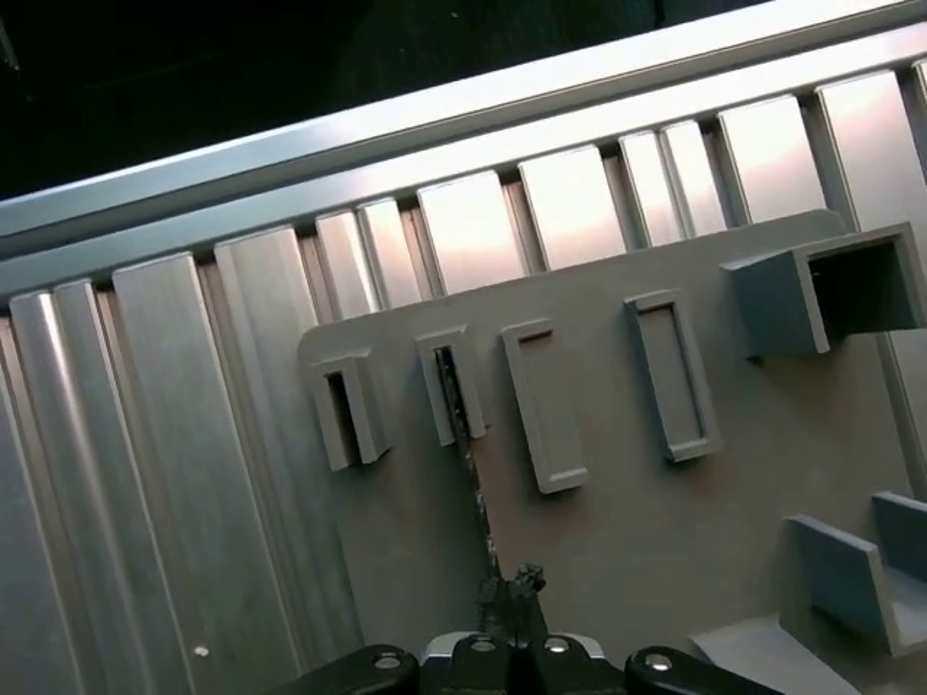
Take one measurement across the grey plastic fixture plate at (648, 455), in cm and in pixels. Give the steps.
Real size ≈ 21.0 cm
Edge pixels: (318, 441), (901, 452)
Apparent size = √((901 - 318)² + (452 - 441)²) = 583 px
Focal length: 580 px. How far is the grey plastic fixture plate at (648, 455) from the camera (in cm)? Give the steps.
Depth = focal length × real size / apparent size = 580 × 21.0 / 583 = 20.9 cm
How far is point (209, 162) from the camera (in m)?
0.21
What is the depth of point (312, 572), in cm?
21.2
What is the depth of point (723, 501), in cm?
20.9
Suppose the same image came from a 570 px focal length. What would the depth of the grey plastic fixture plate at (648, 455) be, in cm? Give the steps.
Depth = focal length × real size / apparent size = 570 × 21.0 / 583 = 20.5 cm
